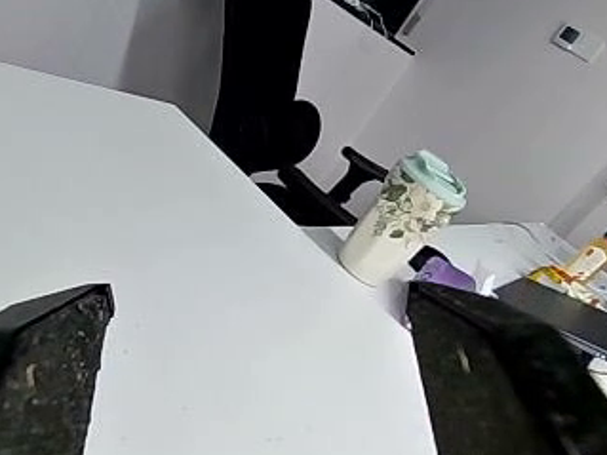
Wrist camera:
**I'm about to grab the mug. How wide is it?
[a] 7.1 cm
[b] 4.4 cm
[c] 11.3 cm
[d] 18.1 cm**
a

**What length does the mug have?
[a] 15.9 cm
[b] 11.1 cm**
a

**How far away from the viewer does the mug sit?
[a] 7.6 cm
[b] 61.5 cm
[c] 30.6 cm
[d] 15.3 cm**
b

